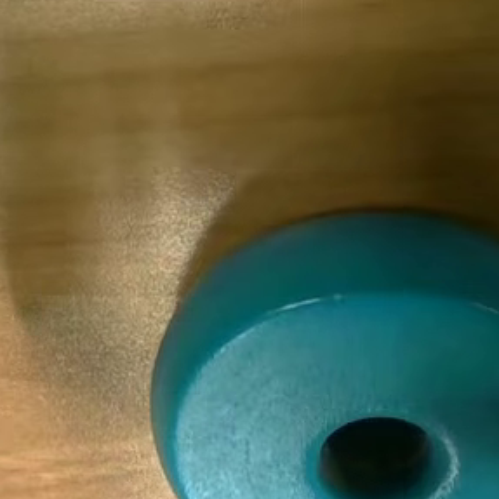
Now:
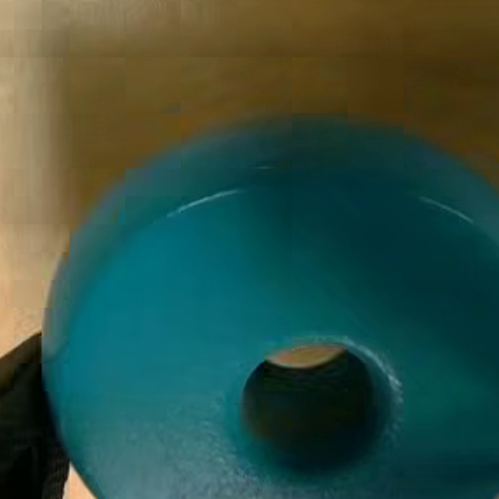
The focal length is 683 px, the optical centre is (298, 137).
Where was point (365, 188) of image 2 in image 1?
moved
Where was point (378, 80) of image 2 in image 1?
out of view
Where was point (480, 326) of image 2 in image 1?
moved
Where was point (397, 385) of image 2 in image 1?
moved
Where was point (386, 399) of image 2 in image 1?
on the gripper
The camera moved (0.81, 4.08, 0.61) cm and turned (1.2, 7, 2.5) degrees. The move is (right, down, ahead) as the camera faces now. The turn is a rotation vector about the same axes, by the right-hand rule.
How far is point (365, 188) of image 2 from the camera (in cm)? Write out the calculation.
In image 1: it moved, so can't triangulate
Depth ≈ 6.8 cm
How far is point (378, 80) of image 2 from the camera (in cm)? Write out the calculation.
In image 1: out of view, so can't triangulate
Depth ≈ 10.5 cm
